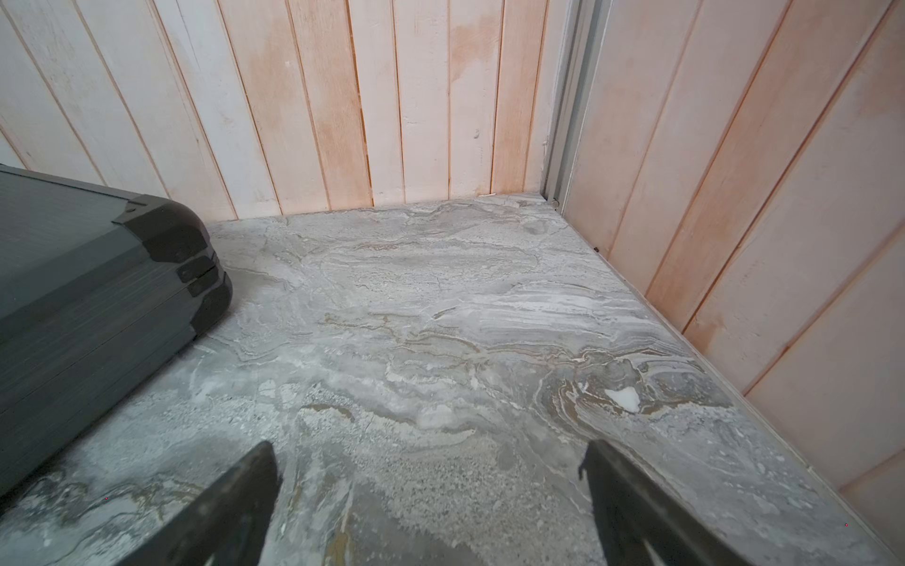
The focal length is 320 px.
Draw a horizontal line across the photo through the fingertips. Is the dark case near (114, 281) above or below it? above
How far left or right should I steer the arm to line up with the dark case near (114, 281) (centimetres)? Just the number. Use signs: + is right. -20.3
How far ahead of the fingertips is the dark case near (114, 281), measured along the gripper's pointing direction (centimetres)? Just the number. 11.4
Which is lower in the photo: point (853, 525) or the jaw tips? point (853, 525)
